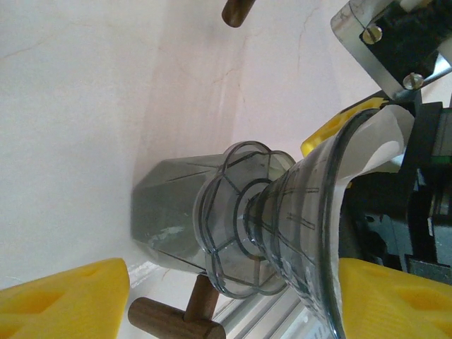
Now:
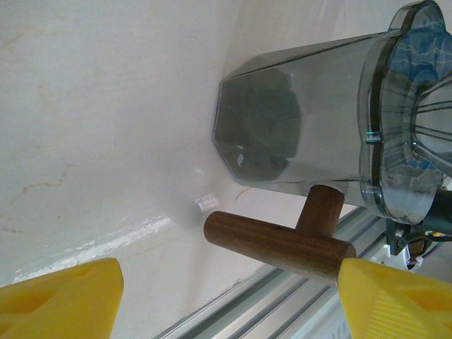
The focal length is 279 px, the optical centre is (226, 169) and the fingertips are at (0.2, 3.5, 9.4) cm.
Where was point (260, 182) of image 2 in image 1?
[172, 267]
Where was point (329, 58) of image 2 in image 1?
[186, 184]
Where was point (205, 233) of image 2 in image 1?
[129, 319]
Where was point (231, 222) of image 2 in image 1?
[144, 310]
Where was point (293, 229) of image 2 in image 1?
[183, 313]
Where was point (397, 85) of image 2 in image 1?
[226, 207]
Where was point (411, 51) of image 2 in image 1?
[233, 181]
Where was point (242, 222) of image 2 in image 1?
[151, 310]
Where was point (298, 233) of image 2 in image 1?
[184, 317]
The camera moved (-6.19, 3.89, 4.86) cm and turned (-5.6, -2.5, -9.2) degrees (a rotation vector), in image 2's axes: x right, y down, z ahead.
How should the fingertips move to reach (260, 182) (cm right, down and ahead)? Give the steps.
Same point in image 1: (172, 267)
Lens distortion: small
Corrected for the turn = (172, 267) rotated by (5.6, 2.5, 9.2) degrees = (174, 228)
Parallax in x = 174 - 260 = -86 px
Pixels from centre = 174 - 226 = -52 px
Depth = (focal length * move right - pixels from centre * move ahead) / parallax = (279 * (-6.19) - (-52) * 4.86) / (-86) = (-1727.01 - (-252.72)) / (-86) = -1474.29 / (-86) = 17.1 cm
Right of the camera = (x - centre x) * depth / focal length = (260 - 226) * 17.1 / 279 = 2.1 cm
Down from the camera = (y - centre y) * depth / focal length = (182 - 169) * 17.1 / 279 = 0.8 cm
Offset = (right, down, depth) - fingertips = (2.1, 0.8, 17.1) - (0.2, 3.5, 9.4) = (1.9, -2.7, 7.7) cm
Would closing now pinch that exact spot? no
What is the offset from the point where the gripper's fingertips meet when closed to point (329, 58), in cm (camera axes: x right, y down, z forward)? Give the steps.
Same point in image 1: (186, 184)
Lens distortion: small
Corrected for the turn = (186, 184) rotated by (5.6, 2.5, 9.2) degrees = (199, 151)
Parallax in x = 199 - 329 = -130 px
Pixels from centre = 199 - 226 = -27 px
Depth = (focal length * move right - pixels from centre * move ahead) / parallax = (279 * (-6.19) - (-27) * 4.86) / (-130) = (-1727.01 - (-131.22)) / (-130) = -1595.79 / (-130) = 12.3 cm
Right of the camera = (x - centre x) * depth / focal length = (329 - 226) * 12.3 / 279 = 4.5 cm
Down from the camera = (y - centre y) * depth / focal length = (58 - 169) * 12.3 / 279 = -4.9 cm
Offset = (right, down, depth) - fingertips = (4.5, -4.9, 12.3) - (0.2, 3.5, 9.4) = (4.3, -8.4, 2.9) cm
Would closing now pinch that exact spot? no
